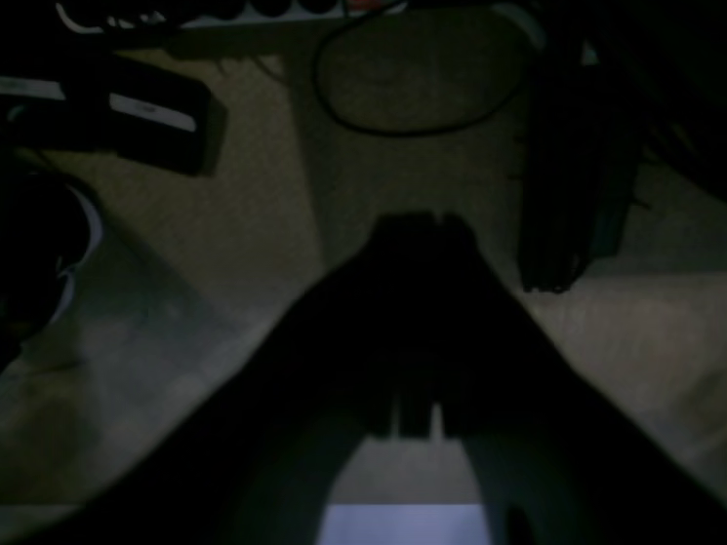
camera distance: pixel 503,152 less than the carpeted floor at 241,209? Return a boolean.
True
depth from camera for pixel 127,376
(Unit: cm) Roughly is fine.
Around 96 centimeters
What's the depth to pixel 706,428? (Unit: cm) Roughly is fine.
Around 99 centimeters
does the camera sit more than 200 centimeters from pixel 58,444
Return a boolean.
False
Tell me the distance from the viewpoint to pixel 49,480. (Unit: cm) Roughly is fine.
Around 123 centimeters
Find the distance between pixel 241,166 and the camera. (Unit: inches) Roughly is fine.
Around 26 inches
